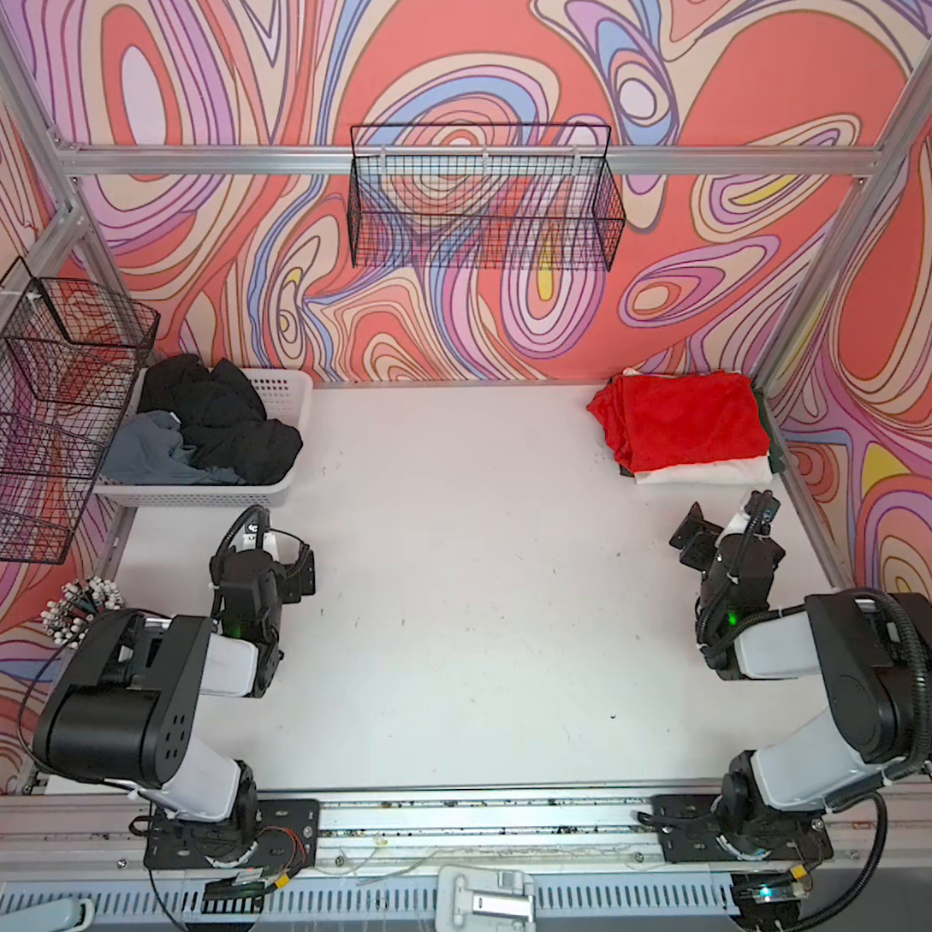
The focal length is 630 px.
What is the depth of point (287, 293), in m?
1.13
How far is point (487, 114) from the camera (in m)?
0.92
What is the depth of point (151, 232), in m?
1.03
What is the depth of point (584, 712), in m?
0.85
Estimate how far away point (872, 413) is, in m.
0.96
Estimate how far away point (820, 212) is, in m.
1.02
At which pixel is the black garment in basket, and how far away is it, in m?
(221, 414), 1.068 m
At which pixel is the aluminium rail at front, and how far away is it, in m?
(19, 839), 0.755 m
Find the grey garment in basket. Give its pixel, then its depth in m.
(149, 448), 1.014 m
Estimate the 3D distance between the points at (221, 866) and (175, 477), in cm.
54.1
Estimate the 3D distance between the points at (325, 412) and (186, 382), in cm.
28.9
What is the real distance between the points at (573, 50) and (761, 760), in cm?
90.1
